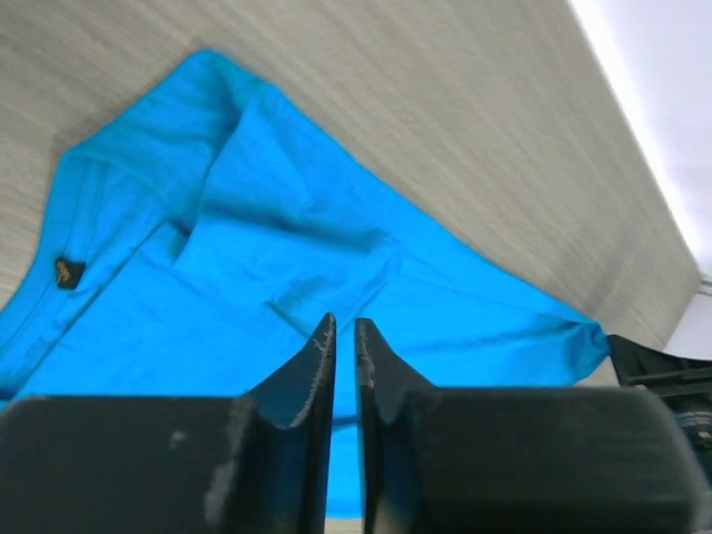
What is the depth gap between the gripper fingertips and the blue cloth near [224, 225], along the approach direction only, in mm? 118
What lateral offset do the fingertips have to make up to be aligned with the blue cloth, in mm? Count right as positive. -80
